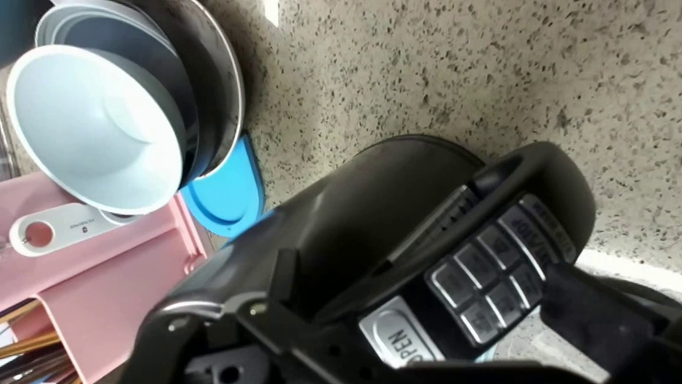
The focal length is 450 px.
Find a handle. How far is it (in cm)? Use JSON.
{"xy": [66, 224], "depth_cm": 39.5}
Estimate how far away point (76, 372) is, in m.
0.414
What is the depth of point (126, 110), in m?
0.420
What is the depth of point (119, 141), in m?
0.431
